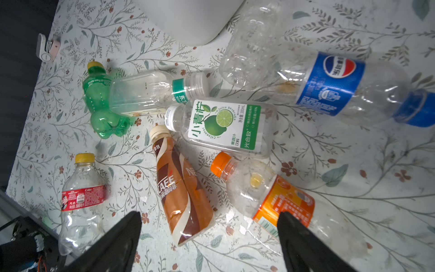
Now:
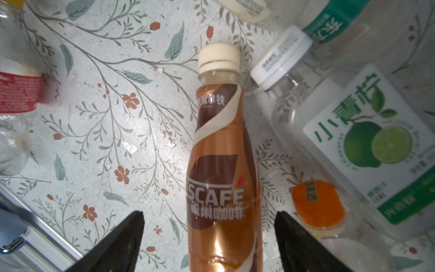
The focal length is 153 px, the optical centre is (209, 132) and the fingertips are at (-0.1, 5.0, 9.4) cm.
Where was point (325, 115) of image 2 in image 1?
[191, 126]
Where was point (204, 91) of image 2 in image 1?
[154, 146]
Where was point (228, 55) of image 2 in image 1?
[159, 128]
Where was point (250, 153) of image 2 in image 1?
[177, 160]
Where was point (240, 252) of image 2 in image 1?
[180, 205]
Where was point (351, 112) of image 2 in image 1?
[200, 118]
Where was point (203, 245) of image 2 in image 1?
[166, 211]
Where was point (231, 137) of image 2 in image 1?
[165, 157]
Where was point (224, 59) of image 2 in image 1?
[158, 130]
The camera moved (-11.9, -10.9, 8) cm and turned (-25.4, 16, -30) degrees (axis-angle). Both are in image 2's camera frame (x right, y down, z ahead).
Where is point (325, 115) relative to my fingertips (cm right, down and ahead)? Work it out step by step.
Same point in image 1: (191, 126)
Lens distortion: small
With the camera's turn undone = (191, 126) rotated by (25.4, -16, 30) degrees = (168, 28)
Disparity in x = 168 − 325 = -157 px
Pixels from centre = 168 − 209 = -41 px
Depth = (focal length × move right − pixels from centre × move ahead) ÷ disparity = (153 × (-11.9) − (-41) × 8) ÷ (-157) = (-1820.7 − (-328)) ÷ (-157) = -1492.7 ÷ (-157) = 9.5 cm
Right of the camera = (x − centre x) × depth ÷ focal length = (325 − 209) × 9.5 ÷ 153 = 7.2 cm
Down from the camera = (y − centre y) × depth ÷ focal length = (115 − 132) × 9.5 ÷ 153 = -1.1 cm
From the fingertips = (right, down, depth) − fingertips = (7.2, -1.1, 9.5) − (-0.1, 5.0, 9.4) = (7.3, -6.1, 0.1) cm
Between the fingers? no
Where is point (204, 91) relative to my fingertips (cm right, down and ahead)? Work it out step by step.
Same point in image 1: (154, 146)
Lens distortion: small
With the camera's turn undone = (154, 146) rotated by (25.4, -16, 30) degrees = (111, 22)
Disparity in x = 111 − 204 = -93 px
Pixels from centre = 111 − 209 = -98 px
Depth = (focal length × move right − pixels from centre × move ahead) ÷ disparity = (153 × (-11.9) − (-98) × 8) ÷ (-93) = (-1820.7 − (-784)) ÷ (-93) = -1036.7 ÷ (-93) = 11.1 cm
Right of the camera ≈ -0.4 cm
Down from the camera ≈ -2.8 cm
From the fingertips = (right, down, depth) − fingertips = (-0.4, -2.8, 11.1) − (-0.1, 5.0, 9.4) = (-0.3, -7.8, 1.7) cm
Between the fingers? no
